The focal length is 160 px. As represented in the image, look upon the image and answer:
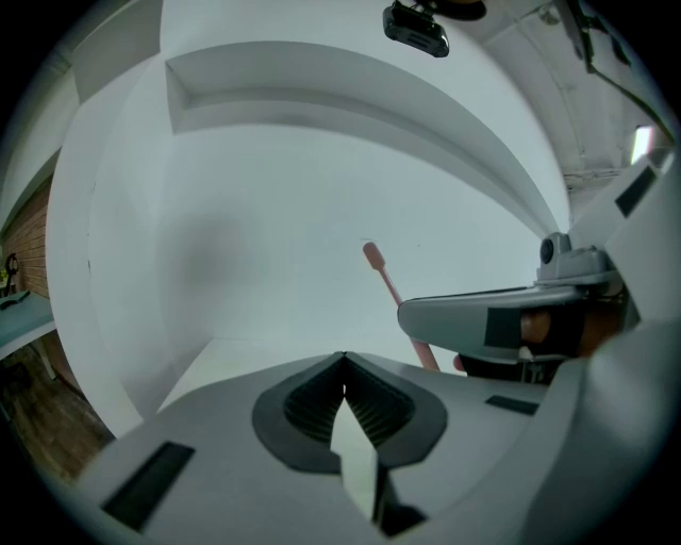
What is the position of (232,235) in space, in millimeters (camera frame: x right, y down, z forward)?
(-242, -84, 314)

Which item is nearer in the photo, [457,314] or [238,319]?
[457,314]

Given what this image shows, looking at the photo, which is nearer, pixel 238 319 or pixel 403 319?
pixel 403 319

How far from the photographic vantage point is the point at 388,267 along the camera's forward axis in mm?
428

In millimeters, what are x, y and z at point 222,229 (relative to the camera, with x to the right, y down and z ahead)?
(-264, -99, 306)

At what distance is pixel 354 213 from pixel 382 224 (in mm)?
80

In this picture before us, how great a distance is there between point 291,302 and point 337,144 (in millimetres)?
410

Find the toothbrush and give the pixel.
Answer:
(384,280)

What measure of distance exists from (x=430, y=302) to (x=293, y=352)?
363 millimetres

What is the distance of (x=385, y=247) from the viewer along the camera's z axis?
1.361 ft

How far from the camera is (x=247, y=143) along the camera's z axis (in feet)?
0.928

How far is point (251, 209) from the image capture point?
0.316 m

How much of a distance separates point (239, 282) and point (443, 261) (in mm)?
591

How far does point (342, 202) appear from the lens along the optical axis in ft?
1.200

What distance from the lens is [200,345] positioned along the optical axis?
0.322 m

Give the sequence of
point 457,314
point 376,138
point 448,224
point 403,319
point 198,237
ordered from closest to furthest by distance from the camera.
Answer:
point 457,314 < point 403,319 < point 198,237 < point 376,138 < point 448,224

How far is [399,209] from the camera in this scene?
1.336ft

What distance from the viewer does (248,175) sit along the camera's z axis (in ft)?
0.984
